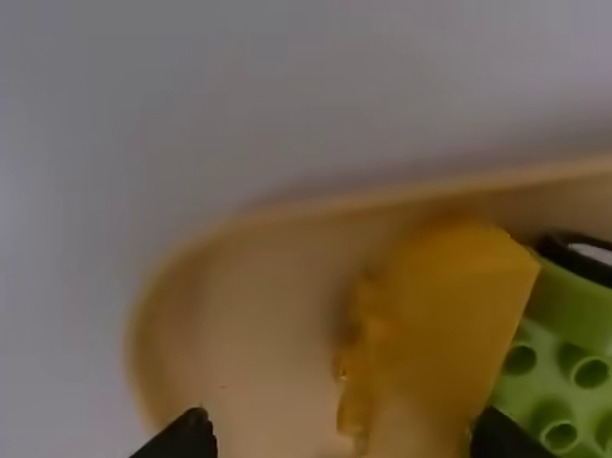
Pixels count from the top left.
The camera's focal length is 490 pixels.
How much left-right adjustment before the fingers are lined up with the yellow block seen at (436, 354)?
Right 1.8 centimeters.
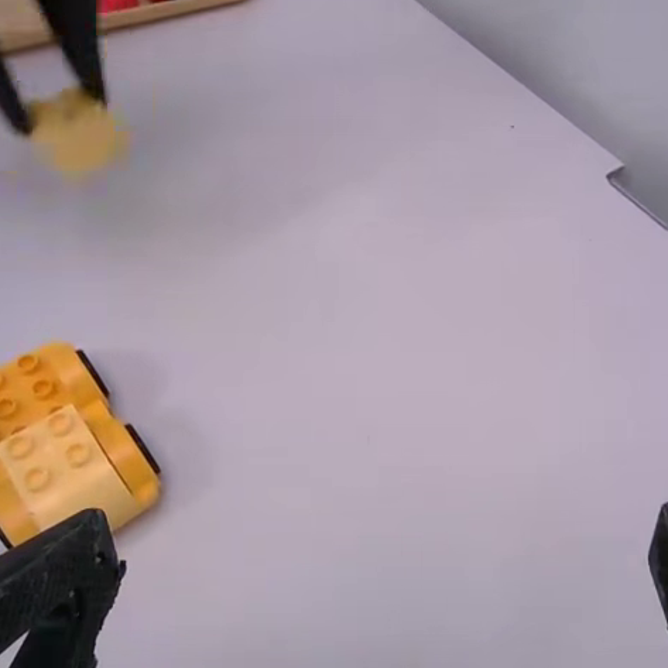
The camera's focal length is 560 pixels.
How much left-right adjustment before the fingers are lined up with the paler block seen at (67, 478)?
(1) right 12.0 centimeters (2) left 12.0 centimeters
2
